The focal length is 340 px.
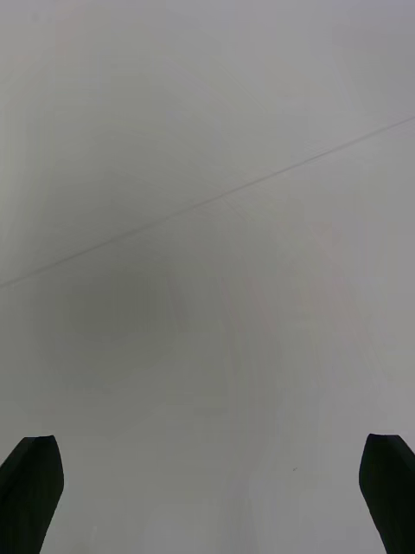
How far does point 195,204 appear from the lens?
10.84 inches

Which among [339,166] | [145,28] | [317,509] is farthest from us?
[145,28]

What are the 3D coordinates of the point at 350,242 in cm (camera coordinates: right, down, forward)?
(10.9, -2.6, 25.0)

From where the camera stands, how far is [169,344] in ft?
0.824

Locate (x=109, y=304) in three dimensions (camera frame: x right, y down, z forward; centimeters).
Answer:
(-7.3, 2.0, 26.5)

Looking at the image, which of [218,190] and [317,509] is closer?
[317,509]

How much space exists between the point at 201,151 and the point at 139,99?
82 mm

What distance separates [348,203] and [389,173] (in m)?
0.040

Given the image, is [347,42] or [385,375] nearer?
[385,375]

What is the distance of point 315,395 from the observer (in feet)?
0.751

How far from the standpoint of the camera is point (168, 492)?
0.227 meters

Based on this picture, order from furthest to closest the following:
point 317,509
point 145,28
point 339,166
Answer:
point 145,28 → point 339,166 → point 317,509

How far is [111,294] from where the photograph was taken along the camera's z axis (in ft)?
0.876

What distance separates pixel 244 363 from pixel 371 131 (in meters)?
0.209

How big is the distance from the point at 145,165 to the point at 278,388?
0.681ft

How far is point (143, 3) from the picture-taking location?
337 mm

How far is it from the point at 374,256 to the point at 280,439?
144mm

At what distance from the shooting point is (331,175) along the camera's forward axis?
26.5 cm

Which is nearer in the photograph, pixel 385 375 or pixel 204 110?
pixel 385 375

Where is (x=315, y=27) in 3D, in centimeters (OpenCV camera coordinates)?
(10.0, -22.4, 30.0)

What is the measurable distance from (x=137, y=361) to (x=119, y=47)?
29.8cm

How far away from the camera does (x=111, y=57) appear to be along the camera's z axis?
12.84 inches

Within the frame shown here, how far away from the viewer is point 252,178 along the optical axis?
274 millimetres
